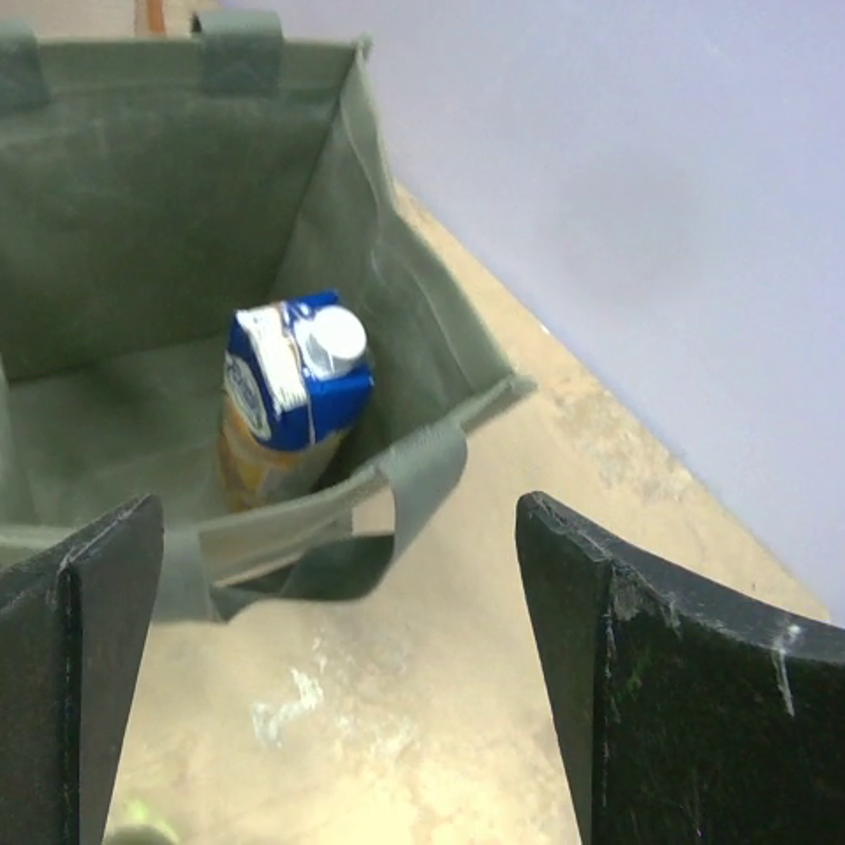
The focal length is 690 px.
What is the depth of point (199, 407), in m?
0.571
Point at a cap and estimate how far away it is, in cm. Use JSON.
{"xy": [335, 342], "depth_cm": 35.3}
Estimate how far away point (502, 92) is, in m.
0.585
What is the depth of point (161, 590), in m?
0.245
